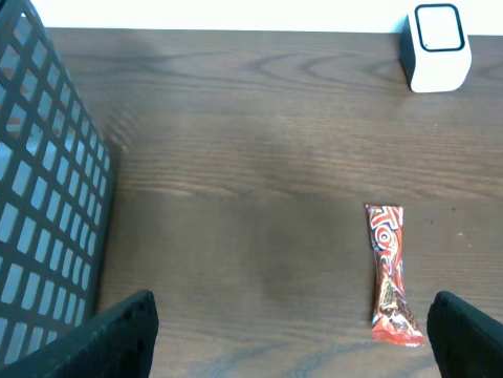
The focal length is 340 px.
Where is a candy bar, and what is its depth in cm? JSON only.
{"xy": [388, 275], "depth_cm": 38.3}
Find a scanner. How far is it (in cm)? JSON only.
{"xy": [437, 47], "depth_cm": 51.2}
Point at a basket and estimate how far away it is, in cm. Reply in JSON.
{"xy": [16, 180], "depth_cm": 25.0}
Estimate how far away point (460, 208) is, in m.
0.46
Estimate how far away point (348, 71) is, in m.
0.58
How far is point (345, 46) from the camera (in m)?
0.61
